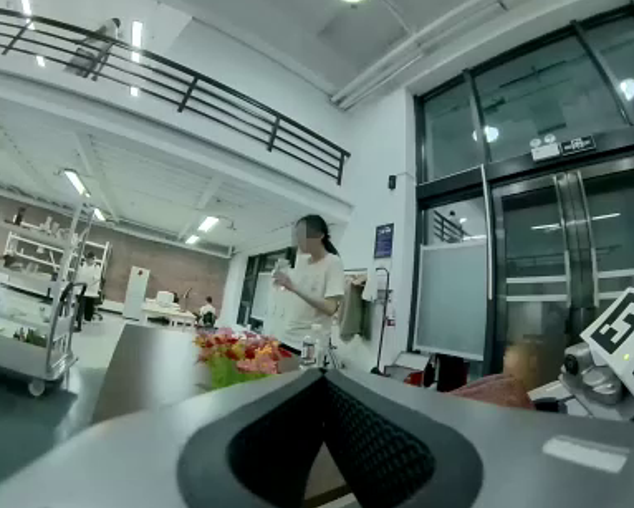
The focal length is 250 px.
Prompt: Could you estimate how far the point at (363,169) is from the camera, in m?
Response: 3.62 meters

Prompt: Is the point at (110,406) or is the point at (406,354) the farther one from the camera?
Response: the point at (406,354)

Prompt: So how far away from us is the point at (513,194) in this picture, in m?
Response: 2.12 meters

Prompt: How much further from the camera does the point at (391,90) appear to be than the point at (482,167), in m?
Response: 1.15 meters

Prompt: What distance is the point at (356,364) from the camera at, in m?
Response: 2.75 meters

